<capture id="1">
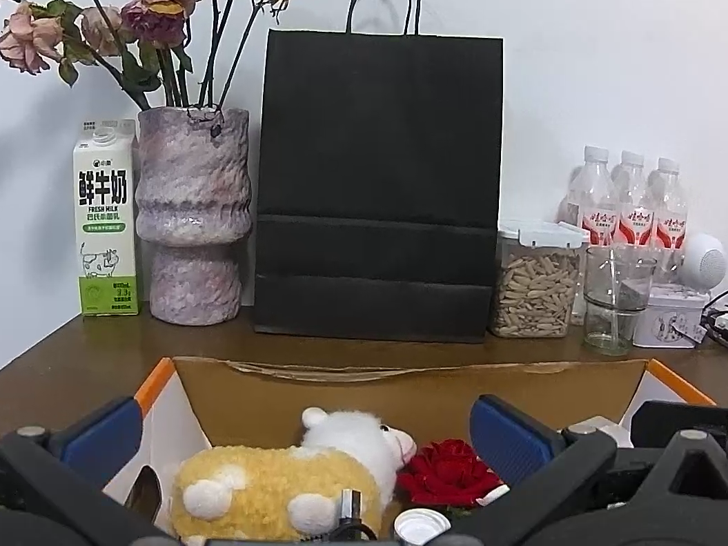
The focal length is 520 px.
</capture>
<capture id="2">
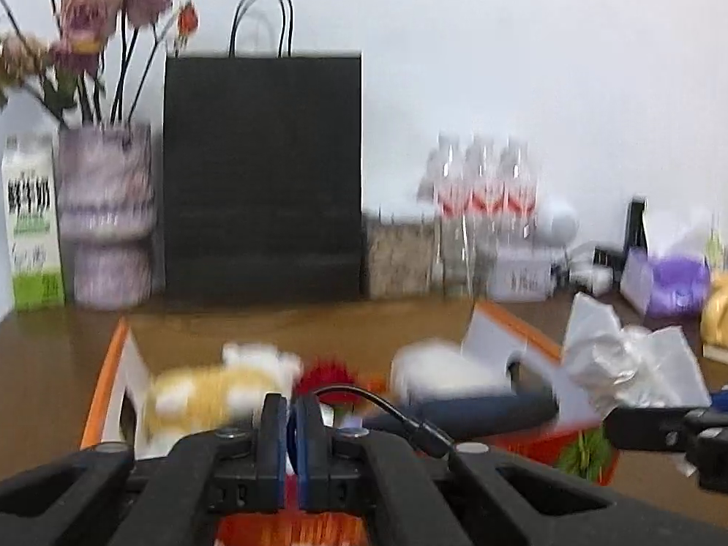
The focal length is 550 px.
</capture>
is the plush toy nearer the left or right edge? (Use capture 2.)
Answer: Left.
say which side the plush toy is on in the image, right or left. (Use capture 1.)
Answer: Left.
